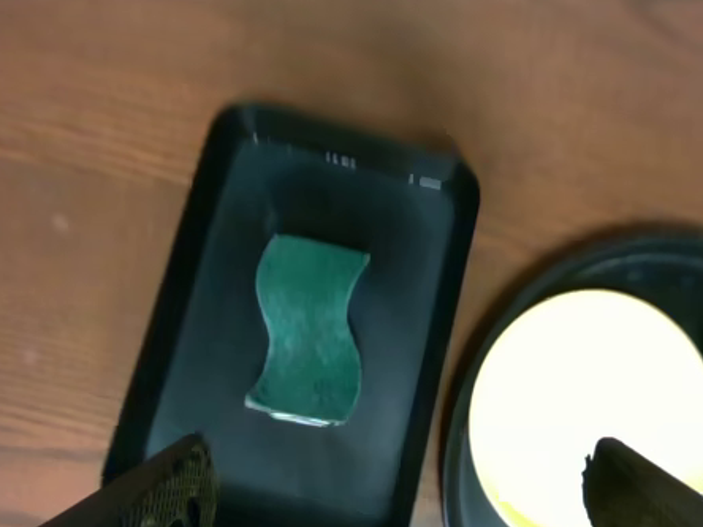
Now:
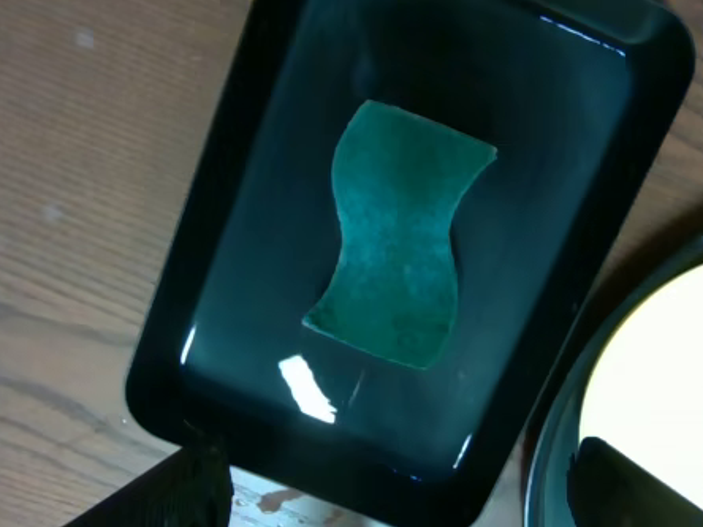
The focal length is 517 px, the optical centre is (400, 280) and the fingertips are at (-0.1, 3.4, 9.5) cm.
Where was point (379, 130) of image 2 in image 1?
[286, 252]
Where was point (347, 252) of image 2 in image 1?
[274, 345]
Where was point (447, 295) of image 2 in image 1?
[352, 362]
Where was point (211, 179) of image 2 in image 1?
[165, 307]
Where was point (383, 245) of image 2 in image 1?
[299, 333]
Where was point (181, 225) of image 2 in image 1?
[144, 343]
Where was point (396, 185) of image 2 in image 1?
[303, 289]
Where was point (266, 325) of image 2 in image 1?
[215, 413]
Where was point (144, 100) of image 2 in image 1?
[109, 260]
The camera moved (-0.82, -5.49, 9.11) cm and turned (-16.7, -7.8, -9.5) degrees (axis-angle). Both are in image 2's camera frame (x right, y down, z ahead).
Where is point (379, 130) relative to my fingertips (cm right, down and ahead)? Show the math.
Match in image 1: (286, 252)
Lens distortion: small
With the camera's turn undone = (286, 252) rotated by (16.7, 7.8, 9.5) degrees = (373, 83)
Parallax in y = 83 - 130 = -47 px
Pixels from centre = 83 - 280 = -197 px
Depth = (focal length * move down - pixels from centre * move ahead) / parallax = (517 * (-5.49) - (-197) * 9.11) / (-47) = (-2838.33 - (-1794.67)) / (-47) = -1043.66 / (-47) = 22.2 cm
Right of the camera = (x - centre x) * depth / focal length = (379 - 400) * 22.2 / 517 = -0.9 cm
Down from the camera = (y - centre y) * depth / focal length = (130 - 280) * 22.2 / 517 = -6.4 cm
Offset = (right, down, depth) - fingertips = (-0.9, -6.4, 22.2) - (-0.1, 3.4, 9.5) = (-0.8, -9.8, 12.7) cm
Between the fingers? no
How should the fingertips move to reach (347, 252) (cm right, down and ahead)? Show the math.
Match in image 1: (274, 345)
Lens distortion: small
With the camera's turn undone = (274, 345) rotated by (16.7, 7.8, 9.5) degrees = (349, 178)
Parallax in y = 178 - 252 = -74 px
Pixels from centre = 178 - 280 = -102 px
Depth = (focal length * move down - pixels from centre * move ahead) / parallax = (517 * (-5.49) - (-102) * 9.11) / (-74) = (-2838.33 - (-929.22)) / (-74) = -1909.11 / (-74) = 25.8 cm
Right of the camera = (x - centre x) * depth / focal length = (347 - 400) * 25.8 / 517 = -2.6 cm
Down from the camera = (y - centre y) * depth / focal length = (252 - 280) * 25.8 / 517 = -1.4 cm
Offset = (right, down, depth) - fingertips = (-2.6, -1.4, 25.8) - (-0.1, 3.4, 9.5) = (-2.5, -4.8, 16.3) cm
Between the fingers? no
